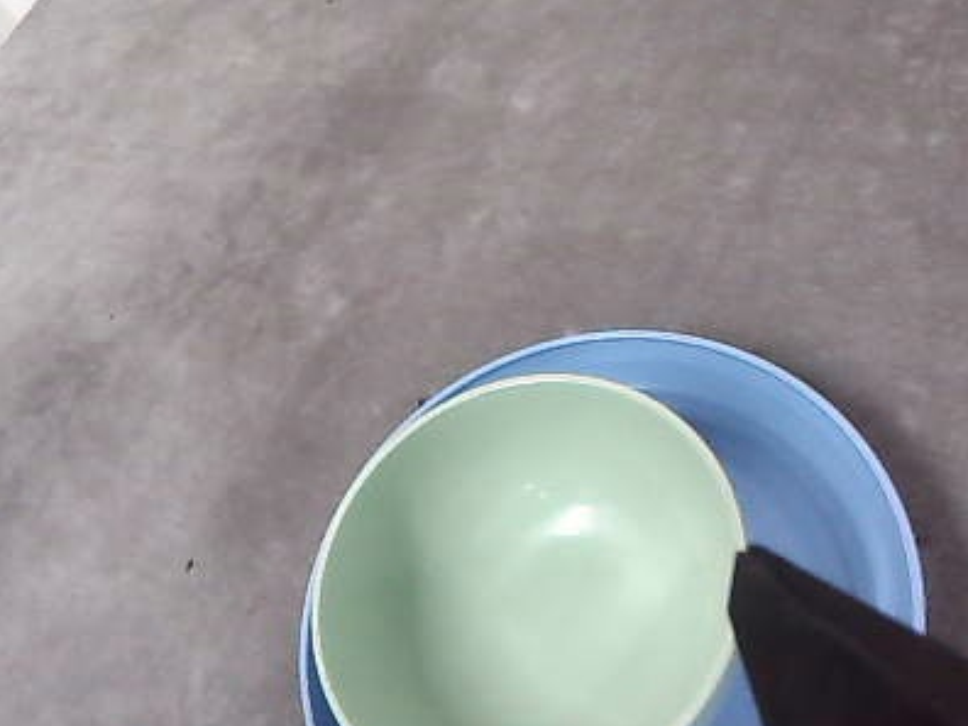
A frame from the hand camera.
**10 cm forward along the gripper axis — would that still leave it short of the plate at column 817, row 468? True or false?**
True

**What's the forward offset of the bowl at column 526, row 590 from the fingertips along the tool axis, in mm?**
Something like 211 mm.

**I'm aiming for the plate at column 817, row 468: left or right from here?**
Right, judging by the image.

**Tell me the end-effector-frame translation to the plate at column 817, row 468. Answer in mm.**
It's 154 mm right, 97 mm down and 202 mm forward.

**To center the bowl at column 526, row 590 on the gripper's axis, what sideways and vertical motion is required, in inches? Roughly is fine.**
Aligning the claw with the bowl at column 526, row 590 in the gripper's own frame takes 3 in right and 6 in down.

